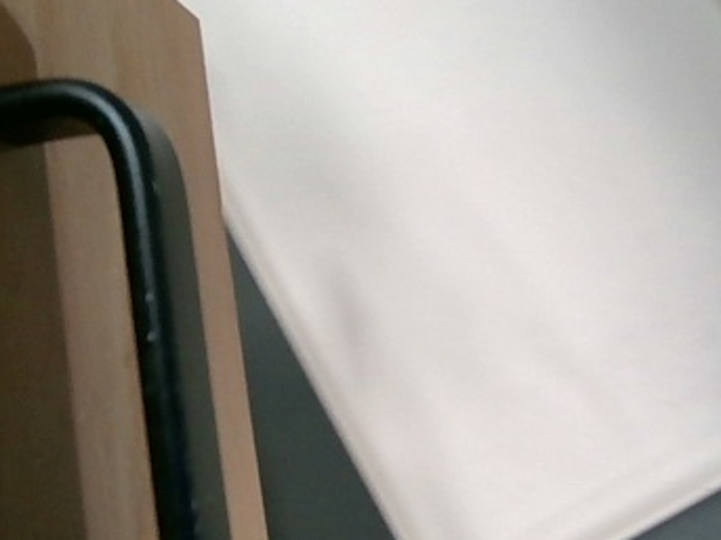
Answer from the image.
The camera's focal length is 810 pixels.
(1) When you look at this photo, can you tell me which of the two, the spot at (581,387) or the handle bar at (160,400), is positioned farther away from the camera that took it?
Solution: That's the spot at (581,387).
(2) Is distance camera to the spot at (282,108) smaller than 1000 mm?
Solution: yes
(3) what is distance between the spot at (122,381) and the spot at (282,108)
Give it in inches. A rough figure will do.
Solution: My estimate is 10 in.
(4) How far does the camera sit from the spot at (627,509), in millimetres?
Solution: I'd say 365 mm.
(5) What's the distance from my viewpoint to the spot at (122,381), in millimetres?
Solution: About 192 mm.
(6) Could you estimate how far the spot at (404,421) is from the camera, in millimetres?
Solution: 399 mm, roughly.
